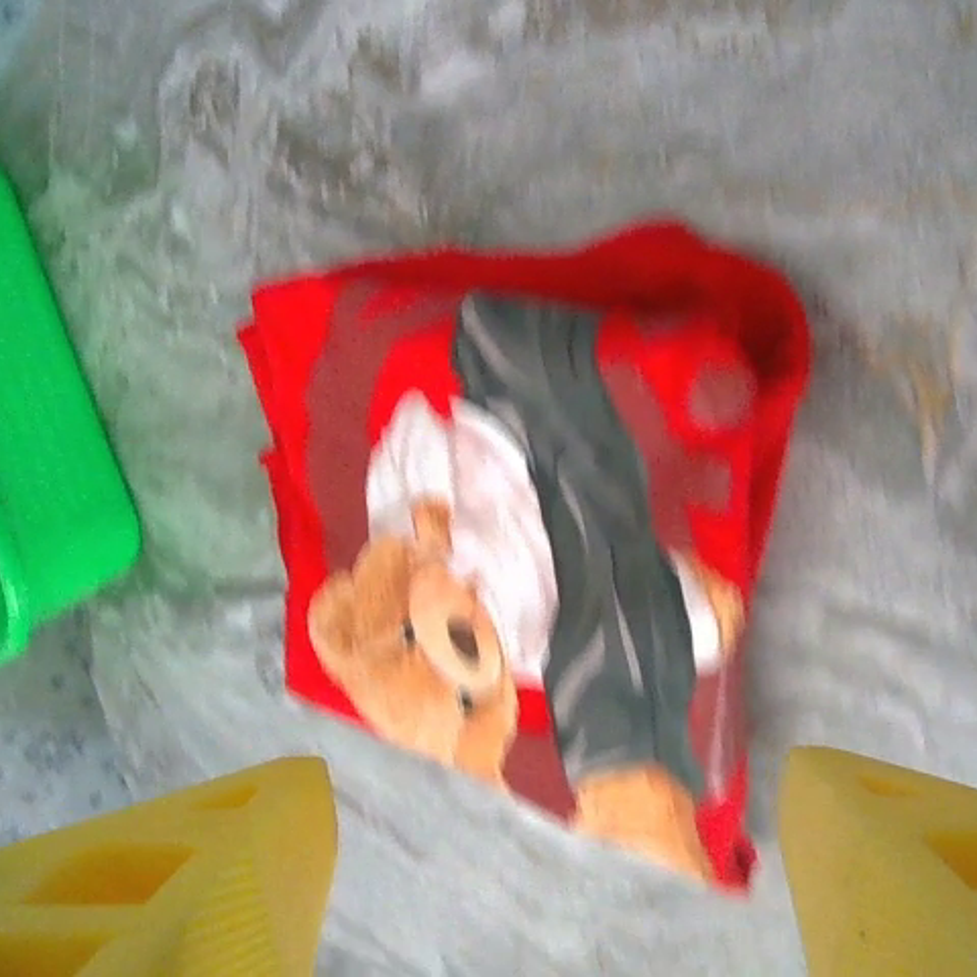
required lateral move for the red fabric at <652, 269>: Right.
Vertical direction from the gripper axis to the red fabric at <652, 269> in wrist view: Up.
jaw tips to the red fabric at <652, 269> forward along the approach axis: 19 centimetres.
